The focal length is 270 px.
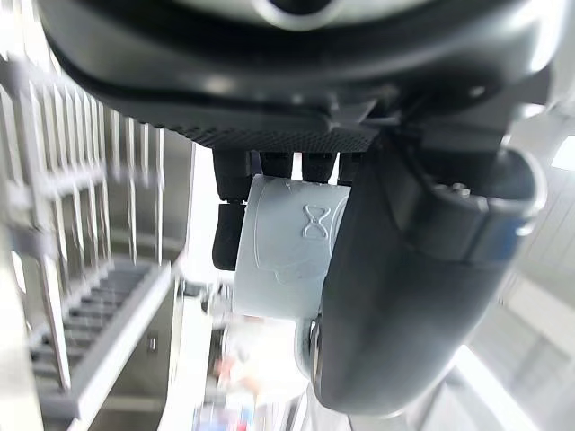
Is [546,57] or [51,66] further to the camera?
[51,66]

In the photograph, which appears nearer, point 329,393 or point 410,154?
point 410,154

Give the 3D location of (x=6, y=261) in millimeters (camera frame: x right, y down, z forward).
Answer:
(-122, 14, 109)

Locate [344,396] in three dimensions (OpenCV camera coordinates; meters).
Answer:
(0.012, 0.047, 0.076)

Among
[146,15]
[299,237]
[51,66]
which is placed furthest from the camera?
[51,66]

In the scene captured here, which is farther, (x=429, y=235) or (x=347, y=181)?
(x=347, y=181)

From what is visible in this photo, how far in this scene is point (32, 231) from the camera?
0.127 meters

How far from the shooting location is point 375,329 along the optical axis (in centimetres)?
5.8

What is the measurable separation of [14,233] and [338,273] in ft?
0.469

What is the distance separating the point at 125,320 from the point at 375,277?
0.305m

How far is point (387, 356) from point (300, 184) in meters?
0.079

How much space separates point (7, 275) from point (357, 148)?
149 millimetres

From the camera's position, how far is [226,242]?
130mm

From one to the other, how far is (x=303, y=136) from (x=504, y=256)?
5.0 cm

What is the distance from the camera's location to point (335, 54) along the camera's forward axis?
0.132 ft

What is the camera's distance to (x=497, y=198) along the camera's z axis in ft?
0.144

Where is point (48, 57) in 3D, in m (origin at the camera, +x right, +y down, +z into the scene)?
(-0.150, -0.102, 0.155)

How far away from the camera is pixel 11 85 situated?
0.391 feet

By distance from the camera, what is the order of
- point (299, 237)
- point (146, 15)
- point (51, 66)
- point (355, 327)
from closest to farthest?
point (146, 15) < point (355, 327) < point (299, 237) < point (51, 66)

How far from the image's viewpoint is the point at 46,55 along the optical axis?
15.4 cm

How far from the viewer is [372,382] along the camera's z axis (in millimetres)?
68

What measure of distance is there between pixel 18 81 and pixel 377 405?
0.199m

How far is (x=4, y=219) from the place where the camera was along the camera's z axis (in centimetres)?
10.9
